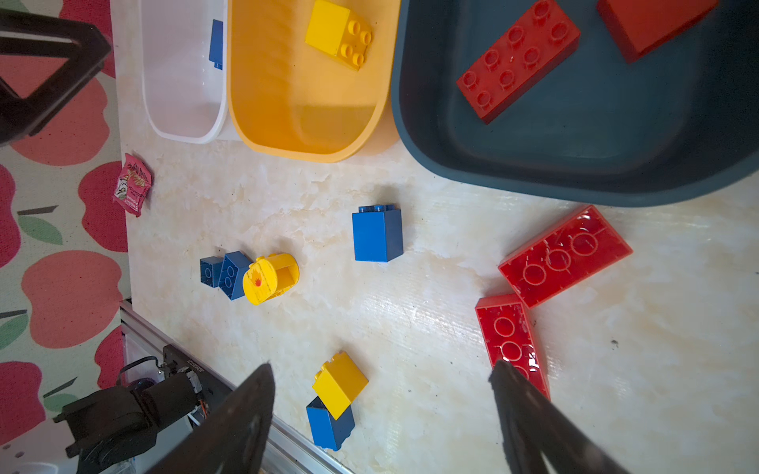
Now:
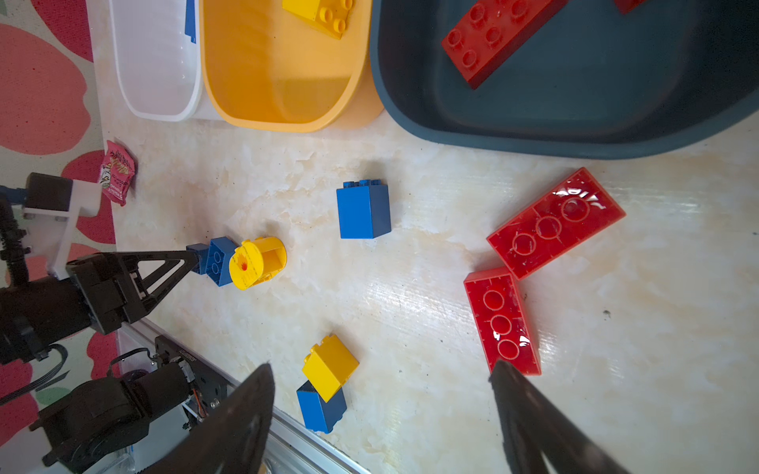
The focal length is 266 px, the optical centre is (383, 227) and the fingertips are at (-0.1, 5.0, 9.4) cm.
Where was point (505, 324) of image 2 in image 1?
[515, 351]
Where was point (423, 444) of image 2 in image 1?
[430, 465]
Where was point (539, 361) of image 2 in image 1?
[548, 386]
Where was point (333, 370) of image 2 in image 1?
[343, 388]
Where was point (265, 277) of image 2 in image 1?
[278, 293]
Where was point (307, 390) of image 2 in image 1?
[317, 407]
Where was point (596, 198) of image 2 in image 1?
[604, 234]
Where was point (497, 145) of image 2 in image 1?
[507, 185]
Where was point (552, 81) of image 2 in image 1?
[561, 121]
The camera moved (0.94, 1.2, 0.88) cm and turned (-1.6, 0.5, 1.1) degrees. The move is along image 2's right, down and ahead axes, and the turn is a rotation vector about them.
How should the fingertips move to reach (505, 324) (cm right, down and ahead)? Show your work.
Match in image 1: (515, 351)
Lens distortion: small, but non-square pixels can throw off triangulation
Estimated depth ≈ 17.8 cm
Right of the camera ≈ 8.2 cm
Down from the camera ≈ 6.2 cm
Offset = (right, down, depth) - fingertips = (8.2, 6.2, 17.8) - (-0.1, 5.0, 9.4) = (8.3, 1.2, 8.4) cm
Between the fingers? no
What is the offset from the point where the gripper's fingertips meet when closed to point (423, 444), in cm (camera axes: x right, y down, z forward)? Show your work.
Match in image 1: (430, 465)
Lens distortion: small
With the camera's turn undone = (430, 465) rotated by (1.6, -0.5, -1.1) degrees = (431, 451)
Disparity in x = 431 - 423 = 8 px, too small to triangulate
Estimated depth ≈ 24.4 cm
Right of the camera ≈ 3.7 cm
Down from the camera ≈ 18.8 cm
Offset = (right, down, depth) - fingertips = (3.7, 18.8, 24.4) - (-0.1, 5.0, 9.4) = (3.8, 13.8, 15.0) cm
Between the fingers? no
